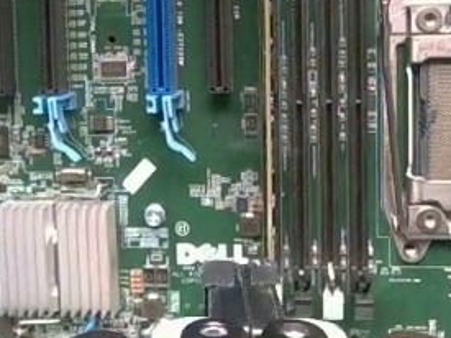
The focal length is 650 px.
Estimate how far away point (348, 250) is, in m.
0.229
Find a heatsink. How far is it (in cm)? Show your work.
Pixel: (53, 246)
Edges: (56, 200), (56, 314)
Span in the image = 314 - 200 = 114 px
True span ≈ 4.3 cm
Depth = focal length × true span / span in the image = 650 × 4.3 / 114 = 24.5 cm
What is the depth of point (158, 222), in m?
0.236
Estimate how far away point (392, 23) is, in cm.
22.4
